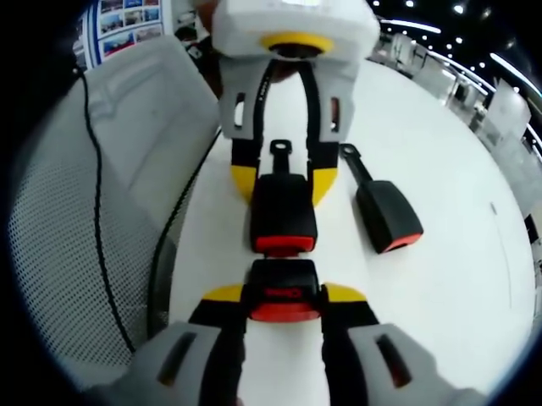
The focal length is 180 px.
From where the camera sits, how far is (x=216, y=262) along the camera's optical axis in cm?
14.5

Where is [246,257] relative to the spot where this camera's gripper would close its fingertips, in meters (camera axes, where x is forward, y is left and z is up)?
(0.022, 0.030, 0.019)

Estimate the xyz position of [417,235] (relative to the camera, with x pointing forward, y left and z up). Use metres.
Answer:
(0.128, -0.133, -0.026)

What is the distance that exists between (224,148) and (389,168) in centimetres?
23.2

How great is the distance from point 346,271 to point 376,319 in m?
0.08

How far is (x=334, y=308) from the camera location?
7.8 centimetres

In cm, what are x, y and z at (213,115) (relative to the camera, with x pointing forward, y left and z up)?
(26.8, 10.9, 16.0)

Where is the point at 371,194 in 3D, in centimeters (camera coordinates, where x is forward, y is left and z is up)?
(15.7, -9.2, 1.3)

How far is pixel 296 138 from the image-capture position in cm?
24.0

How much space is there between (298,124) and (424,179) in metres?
0.22

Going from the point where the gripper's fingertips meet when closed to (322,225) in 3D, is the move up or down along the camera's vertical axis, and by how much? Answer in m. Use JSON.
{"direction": "up", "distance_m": 0.045}

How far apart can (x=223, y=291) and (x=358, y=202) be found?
6.05 inches

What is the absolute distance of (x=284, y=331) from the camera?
0.375ft

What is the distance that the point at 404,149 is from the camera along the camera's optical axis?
24.3 centimetres

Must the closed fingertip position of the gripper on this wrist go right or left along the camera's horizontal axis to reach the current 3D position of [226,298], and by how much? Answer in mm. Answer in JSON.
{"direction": "left", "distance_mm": 32}

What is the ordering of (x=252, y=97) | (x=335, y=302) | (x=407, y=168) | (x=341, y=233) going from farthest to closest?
(x=407, y=168)
(x=341, y=233)
(x=252, y=97)
(x=335, y=302)

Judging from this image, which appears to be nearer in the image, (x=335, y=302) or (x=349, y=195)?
(x=335, y=302)

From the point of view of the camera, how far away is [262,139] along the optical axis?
134 mm

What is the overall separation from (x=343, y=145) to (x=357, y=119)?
0.374 feet

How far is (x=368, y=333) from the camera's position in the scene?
0.170ft

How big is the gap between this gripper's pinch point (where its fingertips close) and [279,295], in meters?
0.01

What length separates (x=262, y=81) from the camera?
98mm

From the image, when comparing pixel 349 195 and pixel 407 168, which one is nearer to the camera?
pixel 349 195

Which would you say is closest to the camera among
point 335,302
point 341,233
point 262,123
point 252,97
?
point 335,302

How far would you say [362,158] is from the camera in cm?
22.0

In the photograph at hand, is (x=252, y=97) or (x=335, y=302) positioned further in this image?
(x=252, y=97)
